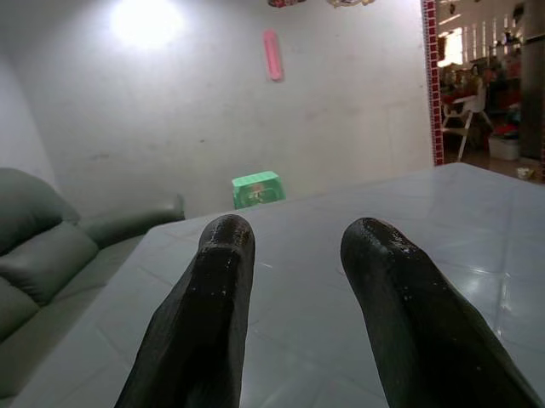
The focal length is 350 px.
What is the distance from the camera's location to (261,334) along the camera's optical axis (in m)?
0.379

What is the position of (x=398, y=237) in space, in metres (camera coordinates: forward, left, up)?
(0.089, -0.032, -0.009)

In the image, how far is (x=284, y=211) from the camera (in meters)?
0.857

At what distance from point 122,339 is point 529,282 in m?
0.478

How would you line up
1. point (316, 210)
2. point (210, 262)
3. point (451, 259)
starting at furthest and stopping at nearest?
point (316, 210)
point (451, 259)
point (210, 262)

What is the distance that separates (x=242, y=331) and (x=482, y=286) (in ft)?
1.303

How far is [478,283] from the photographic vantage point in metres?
0.392

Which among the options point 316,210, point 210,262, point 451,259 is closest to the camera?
point 210,262

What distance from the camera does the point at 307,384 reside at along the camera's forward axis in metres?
0.300

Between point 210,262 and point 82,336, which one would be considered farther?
point 82,336

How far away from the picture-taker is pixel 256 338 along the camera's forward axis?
37.5 centimetres

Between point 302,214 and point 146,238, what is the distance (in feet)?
1.272

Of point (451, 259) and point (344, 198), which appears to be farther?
point (344, 198)

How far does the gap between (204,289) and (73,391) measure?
0.394 metres

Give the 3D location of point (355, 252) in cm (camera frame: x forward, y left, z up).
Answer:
(9.5, -2.2, -1.4)

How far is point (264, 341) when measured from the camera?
1.204 feet

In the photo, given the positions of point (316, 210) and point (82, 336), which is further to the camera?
point (316, 210)

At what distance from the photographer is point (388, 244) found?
0.083 meters

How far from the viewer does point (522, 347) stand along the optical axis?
0.968 feet

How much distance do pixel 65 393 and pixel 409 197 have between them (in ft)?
2.344

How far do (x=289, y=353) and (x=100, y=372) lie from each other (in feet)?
0.693

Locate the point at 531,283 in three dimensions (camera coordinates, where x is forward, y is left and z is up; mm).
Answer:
(373, -277, -88)

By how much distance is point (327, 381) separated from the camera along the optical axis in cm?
29.9
